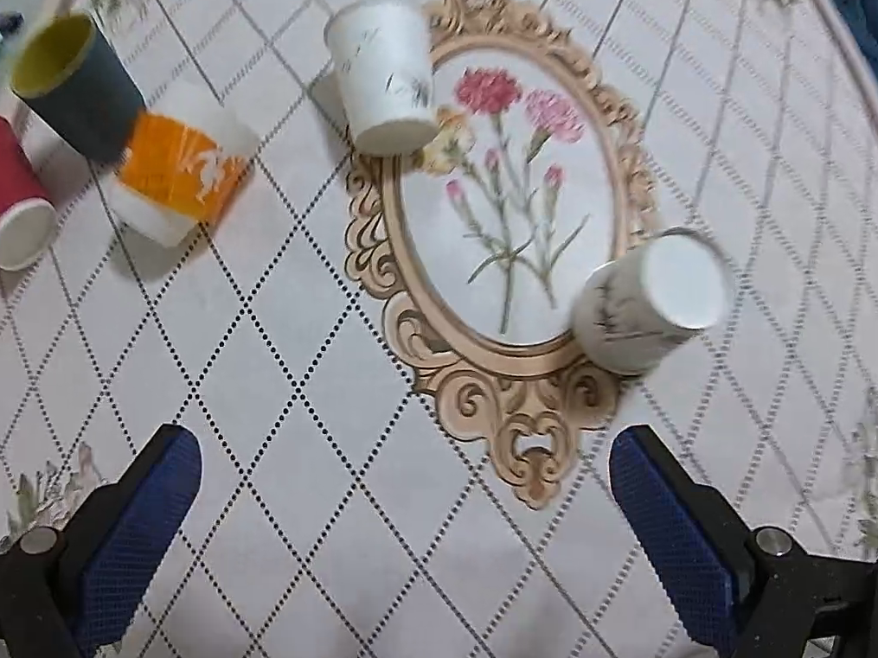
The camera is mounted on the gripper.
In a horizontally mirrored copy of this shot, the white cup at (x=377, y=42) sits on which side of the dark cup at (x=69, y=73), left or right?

left

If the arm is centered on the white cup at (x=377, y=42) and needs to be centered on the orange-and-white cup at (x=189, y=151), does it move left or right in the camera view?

left

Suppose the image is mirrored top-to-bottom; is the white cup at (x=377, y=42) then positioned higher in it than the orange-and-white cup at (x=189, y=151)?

no

